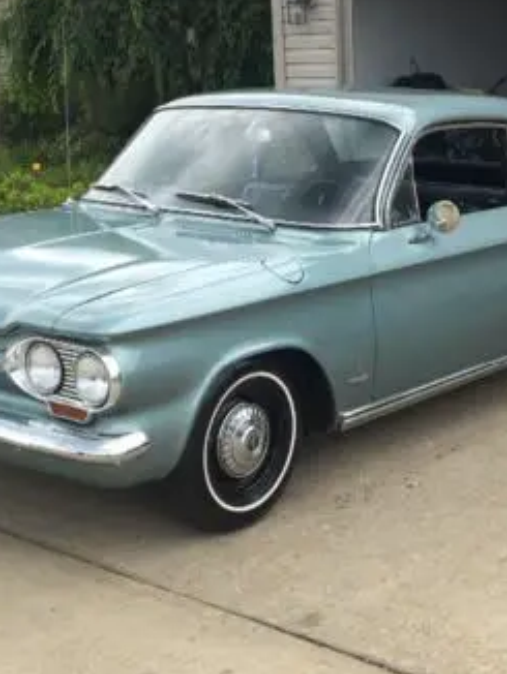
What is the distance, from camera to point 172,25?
13348 mm

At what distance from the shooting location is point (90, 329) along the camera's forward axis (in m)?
3.97

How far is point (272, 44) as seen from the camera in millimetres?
13197

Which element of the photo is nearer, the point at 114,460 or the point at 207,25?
the point at 114,460

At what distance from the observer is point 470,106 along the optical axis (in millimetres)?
5734

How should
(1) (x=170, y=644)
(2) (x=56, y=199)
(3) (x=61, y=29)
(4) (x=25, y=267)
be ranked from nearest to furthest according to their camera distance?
(1) (x=170, y=644) → (4) (x=25, y=267) → (2) (x=56, y=199) → (3) (x=61, y=29)

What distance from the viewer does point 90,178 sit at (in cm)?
1320

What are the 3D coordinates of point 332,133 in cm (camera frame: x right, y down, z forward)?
(33, -85, 530)

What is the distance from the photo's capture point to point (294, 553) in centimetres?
447

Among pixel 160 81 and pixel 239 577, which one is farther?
pixel 160 81

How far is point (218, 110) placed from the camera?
5658 millimetres

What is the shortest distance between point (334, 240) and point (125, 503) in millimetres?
1307

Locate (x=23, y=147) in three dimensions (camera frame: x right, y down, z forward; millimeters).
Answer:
(-2799, -2306, 15459)

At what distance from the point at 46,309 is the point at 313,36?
7.98 m

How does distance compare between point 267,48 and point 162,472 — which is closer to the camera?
point 162,472

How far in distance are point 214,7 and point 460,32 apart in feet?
9.32

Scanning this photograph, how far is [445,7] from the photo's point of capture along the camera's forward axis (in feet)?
45.0

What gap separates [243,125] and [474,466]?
1.76m

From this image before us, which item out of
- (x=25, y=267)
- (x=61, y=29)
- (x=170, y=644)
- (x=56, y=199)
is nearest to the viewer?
(x=170, y=644)

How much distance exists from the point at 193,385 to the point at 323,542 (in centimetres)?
80

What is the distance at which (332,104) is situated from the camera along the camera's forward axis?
17.8ft

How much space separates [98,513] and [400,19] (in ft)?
30.4

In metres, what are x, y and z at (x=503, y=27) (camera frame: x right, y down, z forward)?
(2.95, -3.64, 14.97)
